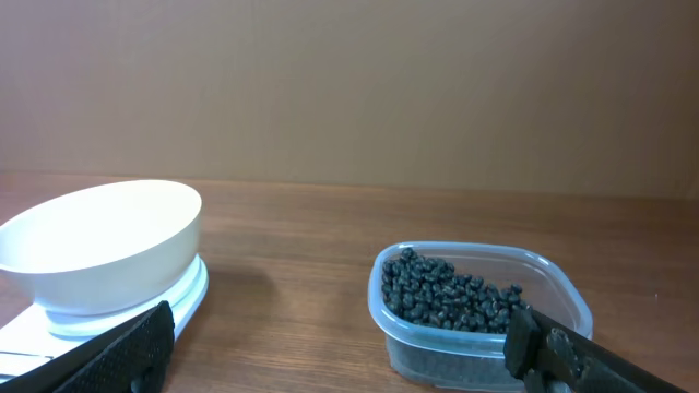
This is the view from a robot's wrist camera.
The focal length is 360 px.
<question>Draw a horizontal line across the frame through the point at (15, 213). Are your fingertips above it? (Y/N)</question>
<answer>N.</answer>
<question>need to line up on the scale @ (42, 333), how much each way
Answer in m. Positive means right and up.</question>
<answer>(-0.262, -0.162)</answer>
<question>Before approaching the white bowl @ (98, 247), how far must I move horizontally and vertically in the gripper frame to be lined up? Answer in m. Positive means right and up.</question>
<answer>(-0.264, -0.133)</answer>
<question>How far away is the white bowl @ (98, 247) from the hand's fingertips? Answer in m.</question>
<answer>0.382</answer>
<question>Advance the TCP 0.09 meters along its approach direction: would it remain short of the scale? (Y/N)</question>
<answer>Y.</answer>
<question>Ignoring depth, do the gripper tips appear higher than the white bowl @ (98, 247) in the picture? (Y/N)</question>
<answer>N.</answer>
